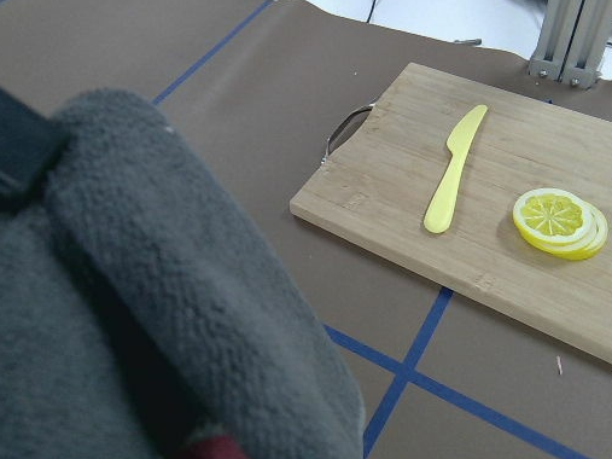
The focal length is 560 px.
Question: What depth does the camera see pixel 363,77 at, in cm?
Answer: approx. 63.6 centimeters

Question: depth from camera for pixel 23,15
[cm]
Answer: approx. 81.0 centimeters

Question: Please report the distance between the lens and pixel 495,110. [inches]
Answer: approx. 22.0 inches

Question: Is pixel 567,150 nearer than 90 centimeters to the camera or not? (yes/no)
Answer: yes

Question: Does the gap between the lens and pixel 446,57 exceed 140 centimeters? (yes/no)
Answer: no

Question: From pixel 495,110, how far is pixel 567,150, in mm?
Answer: approx. 82 millimeters

